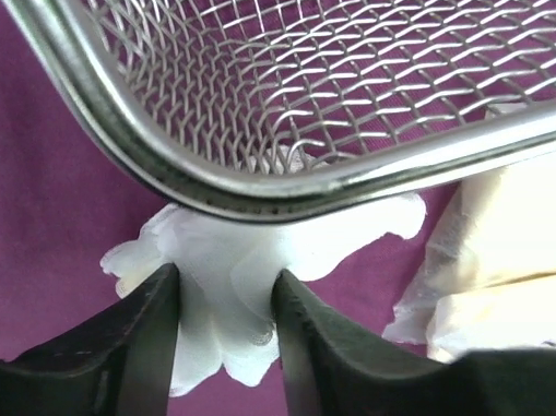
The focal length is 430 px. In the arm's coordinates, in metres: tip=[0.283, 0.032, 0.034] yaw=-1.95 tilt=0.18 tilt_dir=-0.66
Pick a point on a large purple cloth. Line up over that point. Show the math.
Large purple cloth: at (10, 206)
Spot straight below the gripper: (226, 274)
Gap right in the picture ≈ -0.074 m
Gap up in the picture ≈ 0.020 m
Picture right, in the arm's axes = (cos(yaw), sin(yaw)) = (cos(-1.95), sin(-1.95)) = (-0.370, -0.929)
Picture up, in the arm's axes = (-sin(yaw), cos(yaw)) = (0.929, -0.370)
Move = gap right × picture right + gap up × picture up = -0.074 × (-0.370, -0.929) + 0.020 × (0.929, -0.370) = (0.046, 0.061) m
Goal = tip + move = (0.283, 0.032) + (0.046, 0.061) = (0.329, 0.093) m
Distance to move = √(0.046² + 0.061²) = 0.076 m
Lined up already (within 0.02 m)? 0.076 ≥ 0.02, so no
